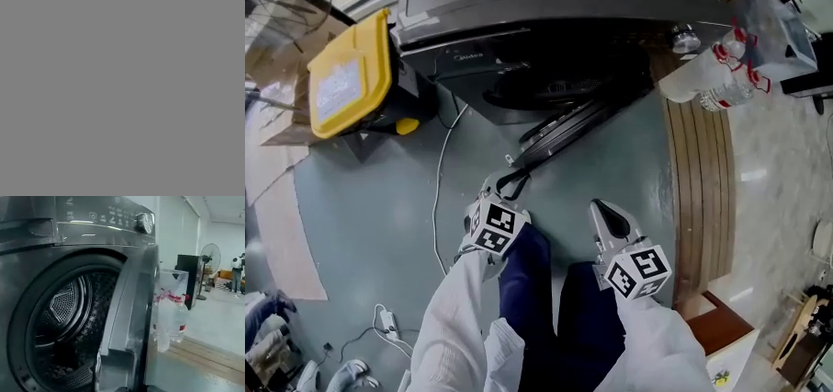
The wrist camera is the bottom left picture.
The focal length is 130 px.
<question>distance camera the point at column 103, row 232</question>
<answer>about 0.301 metres</answer>
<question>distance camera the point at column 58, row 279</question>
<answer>about 0.248 metres</answer>
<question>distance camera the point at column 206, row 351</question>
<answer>about 1.096 metres</answer>
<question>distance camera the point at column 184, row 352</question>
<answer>about 1.065 metres</answer>
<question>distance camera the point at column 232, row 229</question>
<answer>about 4.172 metres</answer>
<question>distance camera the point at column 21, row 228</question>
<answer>about 0.175 metres</answer>
